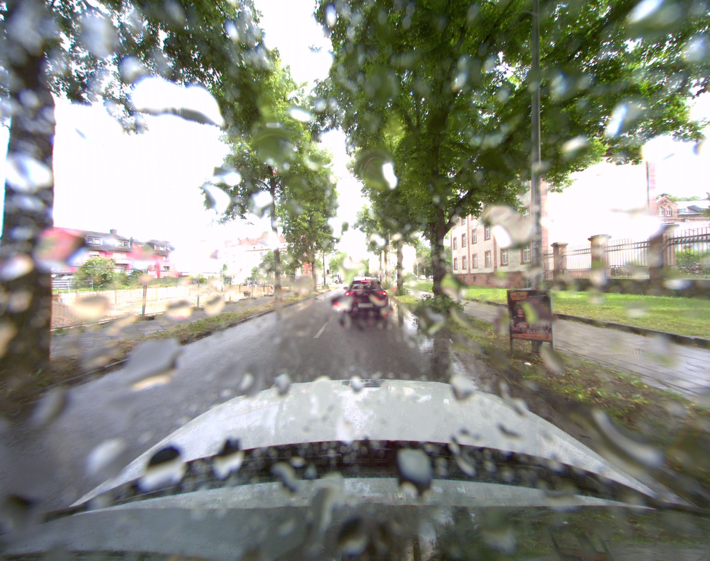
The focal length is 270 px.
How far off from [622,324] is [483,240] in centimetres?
2897

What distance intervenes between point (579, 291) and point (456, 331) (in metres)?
15.5

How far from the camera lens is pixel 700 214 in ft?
81.4

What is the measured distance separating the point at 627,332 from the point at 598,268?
47.4ft

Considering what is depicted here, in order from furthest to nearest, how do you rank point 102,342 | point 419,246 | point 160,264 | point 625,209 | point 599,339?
point 160,264 > point 419,246 > point 625,209 > point 102,342 > point 599,339

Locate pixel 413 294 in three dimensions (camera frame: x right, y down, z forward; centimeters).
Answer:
(462, 134, 2306)

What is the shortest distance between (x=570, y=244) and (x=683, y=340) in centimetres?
2113

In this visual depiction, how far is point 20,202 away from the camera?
164 inches

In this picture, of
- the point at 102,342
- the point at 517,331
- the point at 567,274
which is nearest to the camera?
the point at 517,331

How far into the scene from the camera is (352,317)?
9.96 meters

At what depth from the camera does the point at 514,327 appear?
491 centimetres

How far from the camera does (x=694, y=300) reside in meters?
11.0

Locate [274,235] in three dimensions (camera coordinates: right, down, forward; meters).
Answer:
(-5.43, -2.69, 16.81)

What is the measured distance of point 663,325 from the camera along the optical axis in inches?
236

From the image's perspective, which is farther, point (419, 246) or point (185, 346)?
point (419, 246)

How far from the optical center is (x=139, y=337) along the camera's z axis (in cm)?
715

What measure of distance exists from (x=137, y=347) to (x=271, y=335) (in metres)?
3.00

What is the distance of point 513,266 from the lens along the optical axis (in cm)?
2692

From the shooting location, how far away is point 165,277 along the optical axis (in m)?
63.8

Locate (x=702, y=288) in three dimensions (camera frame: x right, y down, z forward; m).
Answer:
(15.42, 0.42, 11.95)

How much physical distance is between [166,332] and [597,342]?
433 inches

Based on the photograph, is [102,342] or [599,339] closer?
[599,339]

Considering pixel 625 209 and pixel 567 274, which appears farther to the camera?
pixel 625 209
